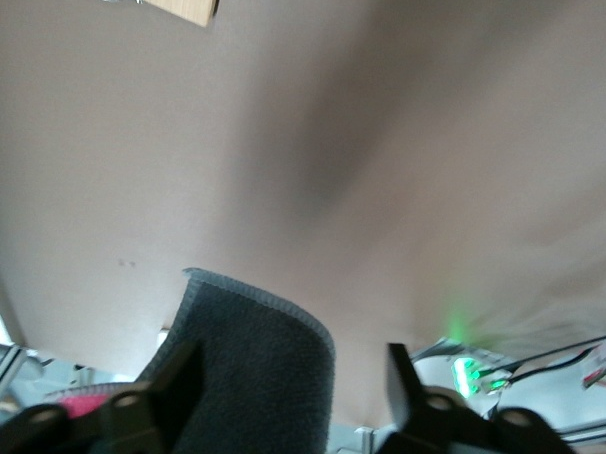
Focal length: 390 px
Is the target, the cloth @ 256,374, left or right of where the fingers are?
Looks like left.
